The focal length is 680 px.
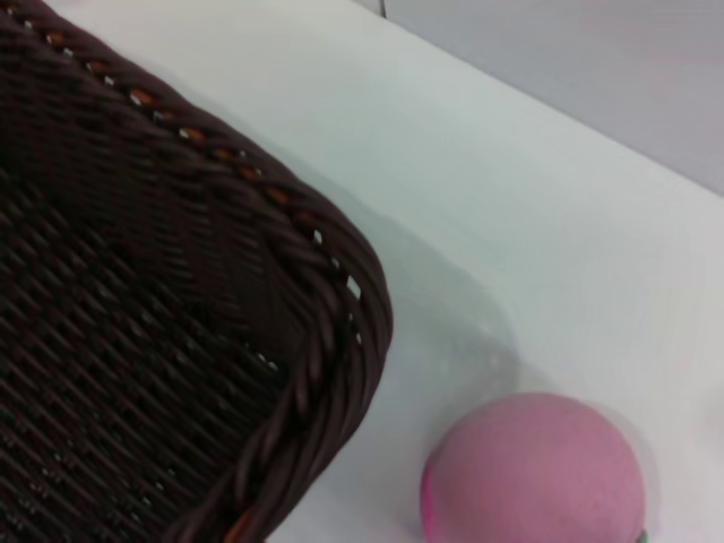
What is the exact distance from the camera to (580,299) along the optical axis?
0.815ft

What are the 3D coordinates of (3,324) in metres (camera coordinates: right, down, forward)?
(-0.139, 0.019, 0.263)

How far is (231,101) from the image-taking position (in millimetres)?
312

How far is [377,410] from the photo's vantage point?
0.783 feet

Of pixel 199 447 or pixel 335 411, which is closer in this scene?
pixel 335 411

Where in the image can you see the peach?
(532, 474)

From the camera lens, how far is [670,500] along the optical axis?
215mm

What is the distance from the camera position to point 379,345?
147 millimetres

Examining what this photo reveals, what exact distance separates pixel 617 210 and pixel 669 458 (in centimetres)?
9.3

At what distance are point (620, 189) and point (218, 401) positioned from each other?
0.171 m

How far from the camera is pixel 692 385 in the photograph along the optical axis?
23.0 centimetres

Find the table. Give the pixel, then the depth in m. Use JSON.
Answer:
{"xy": [509, 194], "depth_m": 0.272}

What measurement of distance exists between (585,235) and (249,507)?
0.174 metres

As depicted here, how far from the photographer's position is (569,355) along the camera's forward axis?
239 millimetres

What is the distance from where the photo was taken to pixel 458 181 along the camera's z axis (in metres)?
0.278

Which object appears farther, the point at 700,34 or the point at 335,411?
the point at 700,34

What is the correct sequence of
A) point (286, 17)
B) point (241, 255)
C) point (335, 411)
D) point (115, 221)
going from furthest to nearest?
1. point (286, 17)
2. point (115, 221)
3. point (241, 255)
4. point (335, 411)

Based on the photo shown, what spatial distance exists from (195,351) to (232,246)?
0.224 feet

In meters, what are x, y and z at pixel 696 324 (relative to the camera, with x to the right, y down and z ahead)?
(0.113, 0.018, 0.239)
